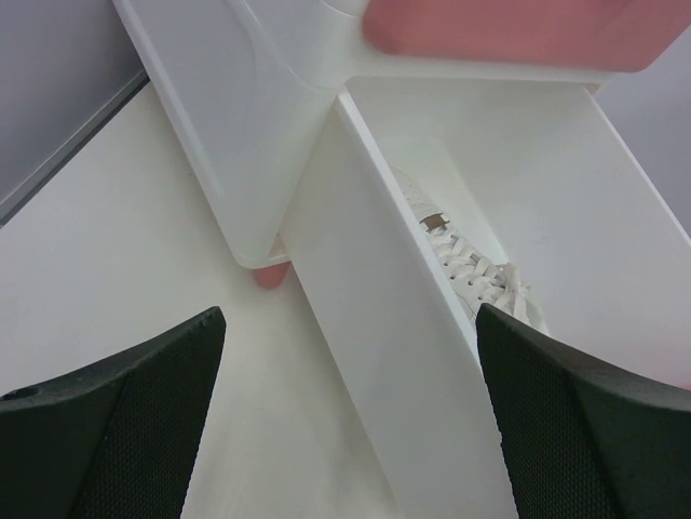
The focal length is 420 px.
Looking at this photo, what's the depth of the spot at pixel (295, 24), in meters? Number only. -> 0.203
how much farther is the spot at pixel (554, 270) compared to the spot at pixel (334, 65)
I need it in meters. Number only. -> 0.251
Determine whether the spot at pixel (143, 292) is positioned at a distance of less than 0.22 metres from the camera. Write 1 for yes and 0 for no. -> 0
